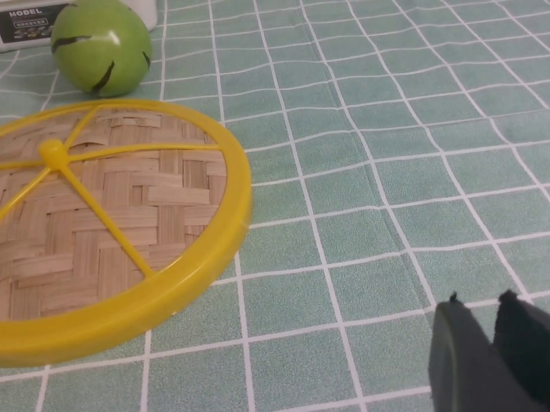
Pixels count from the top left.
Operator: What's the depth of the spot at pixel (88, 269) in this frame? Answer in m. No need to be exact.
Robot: Close to 0.26 m.
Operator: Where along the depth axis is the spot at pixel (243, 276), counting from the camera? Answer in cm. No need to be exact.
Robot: 29 cm, roughly.
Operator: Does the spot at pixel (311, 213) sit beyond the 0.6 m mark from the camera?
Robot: no
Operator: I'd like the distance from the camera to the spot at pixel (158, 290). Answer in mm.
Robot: Approximately 254 mm.
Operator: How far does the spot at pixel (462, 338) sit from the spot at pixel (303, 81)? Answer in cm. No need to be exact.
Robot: The distance is about 36 cm.
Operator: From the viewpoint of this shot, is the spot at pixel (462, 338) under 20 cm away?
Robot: yes
